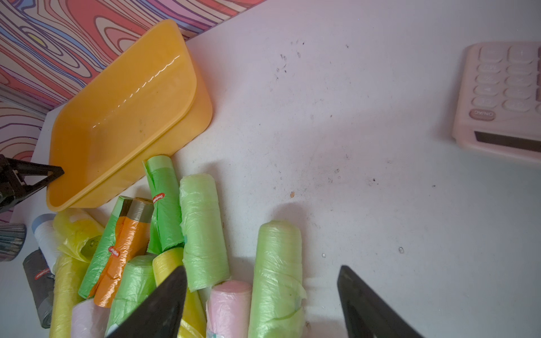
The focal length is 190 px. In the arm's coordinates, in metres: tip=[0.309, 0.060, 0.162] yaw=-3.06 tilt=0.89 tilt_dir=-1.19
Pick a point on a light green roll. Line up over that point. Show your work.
Light green roll: at (275, 277)
Going straight down, the gripper lands at: (302, 262)
Gap right in the picture ≈ -0.027 m
Gap up in the picture ≈ -0.014 m
Picture right, in the arm's axes = (cos(yaw), sin(yaw)) = (cos(-3.06), sin(-3.06)) = (-0.997, -0.082)
Picture up, in the arm's axes = (-sin(yaw), cos(yaw)) = (0.082, -0.997)
Move = gap right · picture right + gap up · picture up = -0.027 · (-0.997, -0.082) + (-0.014) · (0.082, -0.997) = (0.026, 0.016) m
New position = tip + move = (0.309, 0.060) + (0.026, 0.016) = (0.335, 0.076) m
Distance to move = √(0.026² + 0.016²) = 0.031 m
Lined up to begin with (within 0.02 m)? 0.031 ≥ 0.02, so no
